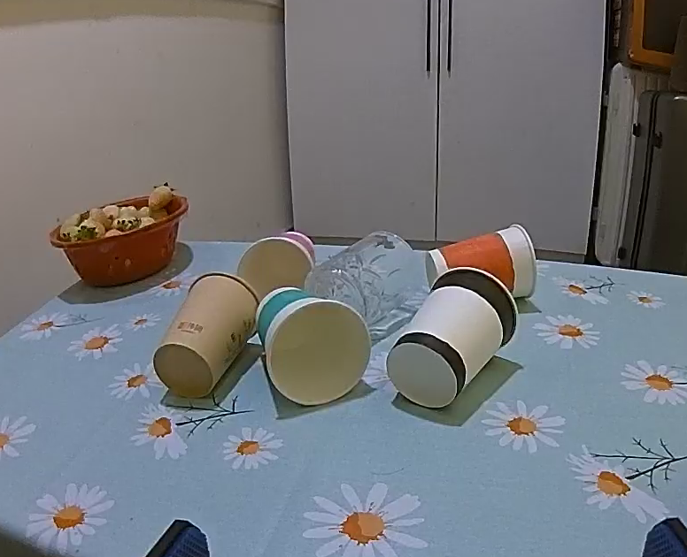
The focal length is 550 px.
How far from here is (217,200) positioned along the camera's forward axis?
1515 mm

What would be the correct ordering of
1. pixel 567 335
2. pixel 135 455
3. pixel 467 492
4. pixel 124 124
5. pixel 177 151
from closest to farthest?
1. pixel 467 492
2. pixel 135 455
3. pixel 567 335
4. pixel 124 124
5. pixel 177 151

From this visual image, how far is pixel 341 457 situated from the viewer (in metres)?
0.33

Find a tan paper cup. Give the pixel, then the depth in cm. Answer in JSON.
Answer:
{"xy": [203, 342], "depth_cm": 38.4}

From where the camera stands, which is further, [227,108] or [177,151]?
[227,108]

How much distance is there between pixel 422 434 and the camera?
0.34 m

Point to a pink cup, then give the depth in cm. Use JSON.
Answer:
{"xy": [277, 261], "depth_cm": 50.5}

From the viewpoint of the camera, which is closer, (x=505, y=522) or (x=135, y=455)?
(x=505, y=522)

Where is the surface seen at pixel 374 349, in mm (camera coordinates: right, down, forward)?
(25, 59, 449)

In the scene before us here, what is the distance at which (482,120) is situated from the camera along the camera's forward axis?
162.4 cm

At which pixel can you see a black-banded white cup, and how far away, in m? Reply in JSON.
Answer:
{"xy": [454, 342], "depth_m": 0.350}

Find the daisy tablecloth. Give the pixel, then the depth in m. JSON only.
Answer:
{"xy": [428, 461], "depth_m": 0.315}

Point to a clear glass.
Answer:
(361,282)

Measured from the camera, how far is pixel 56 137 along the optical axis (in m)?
0.91

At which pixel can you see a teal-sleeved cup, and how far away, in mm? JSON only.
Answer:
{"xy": [308, 347], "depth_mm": 368}

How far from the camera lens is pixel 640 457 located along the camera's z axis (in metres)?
0.29

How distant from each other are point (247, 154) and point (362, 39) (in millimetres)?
514

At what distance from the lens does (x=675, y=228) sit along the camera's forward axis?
109.3cm

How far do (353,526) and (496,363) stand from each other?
198 millimetres

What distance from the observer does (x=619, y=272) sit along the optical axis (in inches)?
22.80

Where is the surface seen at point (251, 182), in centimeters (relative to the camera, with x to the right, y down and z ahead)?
(-29.4, -31.0, 170.4)

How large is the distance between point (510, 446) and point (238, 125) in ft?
4.74

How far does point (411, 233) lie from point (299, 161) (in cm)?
46.0
